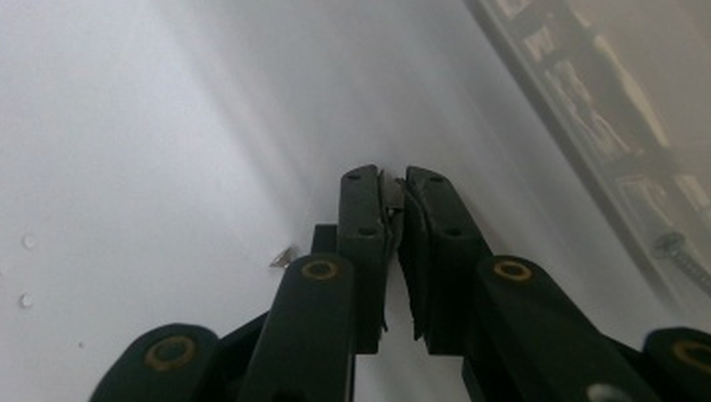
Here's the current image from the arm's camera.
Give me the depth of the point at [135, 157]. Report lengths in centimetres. Somewhere near 11.1 centimetres.
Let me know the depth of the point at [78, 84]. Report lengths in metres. About 0.111 metres.
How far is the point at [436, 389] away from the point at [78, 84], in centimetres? Just about 12.1 centimetres.
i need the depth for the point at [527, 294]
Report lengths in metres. Somewhere near 0.065 metres.
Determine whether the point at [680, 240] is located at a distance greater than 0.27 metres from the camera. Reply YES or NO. NO
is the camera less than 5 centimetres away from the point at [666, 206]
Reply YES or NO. NO
